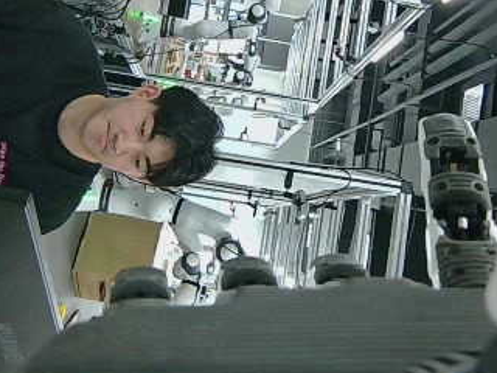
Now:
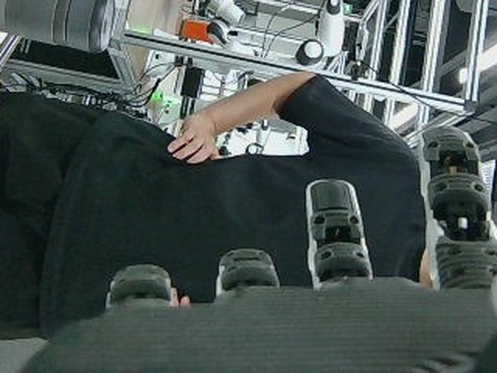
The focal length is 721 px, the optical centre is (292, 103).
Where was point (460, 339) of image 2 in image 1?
on the gripper
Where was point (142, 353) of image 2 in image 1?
on the gripper
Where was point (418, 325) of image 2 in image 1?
on the gripper
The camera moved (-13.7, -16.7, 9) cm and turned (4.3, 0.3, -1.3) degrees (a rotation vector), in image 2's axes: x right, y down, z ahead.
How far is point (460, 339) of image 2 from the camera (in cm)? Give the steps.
In image 1: it moves with the camera, so can't triangulate
Estimated depth ≈ 11.4 cm
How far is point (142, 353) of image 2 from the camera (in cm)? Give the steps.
In image 1: it moves with the camera, so can't triangulate
Estimated depth ≈ 10.7 cm
